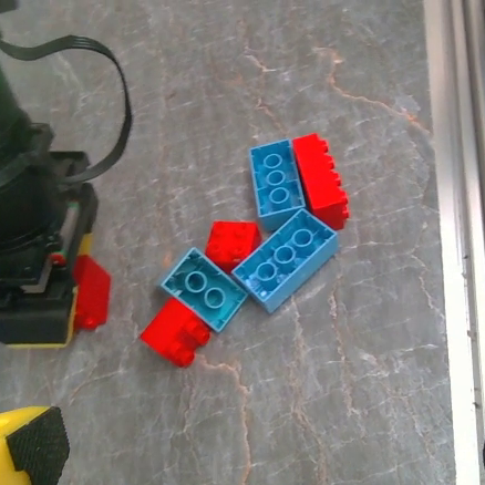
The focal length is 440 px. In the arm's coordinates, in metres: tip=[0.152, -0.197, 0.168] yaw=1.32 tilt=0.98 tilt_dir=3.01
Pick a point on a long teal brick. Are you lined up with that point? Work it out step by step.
Long teal brick: at (287, 261)
Going straight down, the gripper lands at: (335, 477)
Gap right in the picture ≈ -0.019 m
Gap up in the picture ≈ 0.121 m
Picture right, in the arm's axes = (cos(yaw), sin(yaw)) = (cos(1.32), sin(1.32)) = (0.248, 0.969)
Picture up, in the arm's axes = (-sin(yaw), cos(yaw)) = (-0.969, 0.248)
Move = gap right · picture right + gap up · picture up = -0.019 · (0.248, 0.969) + 0.121 · (-0.969, 0.248) = (-0.122, 0.012) m
Goal = tip + move = (0.152, -0.197) + (-0.122, 0.012) = (0.030, -0.185) m
Length of the move = √((-0.122)² + 0.012²) = 0.123 m
Lined up (within 0.02 m)? 0.123 ≥ 0.02, so no
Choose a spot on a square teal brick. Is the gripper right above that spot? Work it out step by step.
Square teal brick: at (203, 288)
Going straight down, the gripper lands at: (335, 477)
Gap right in the picture ≈ -0.073 m
Gap up in the picture ≈ 0.109 m
Picture right, in the arm's axes = (cos(yaw), sin(yaw)) = (cos(1.32), sin(1.32)) = (0.248, 0.969)
Picture up, in the arm's axes = (-sin(yaw), cos(yaw)) = (-0.969, 0.248)
Move = gap right · picture right + gap up · picture up = -0.073 · (0.248, 0.969) + 0.109 · (-0.969, 0.248) = (-0.124, -0.044) m
Goal = tip + move = (0.152, -0.197) + (-0.124, -0.044) = (0.028, -0.241) m
Length of the move = √((-0.124)² + (-0.044)²) = 0.132 m
Lined up (within 0.02 m)? 0.132 ≥ 0.02, so no
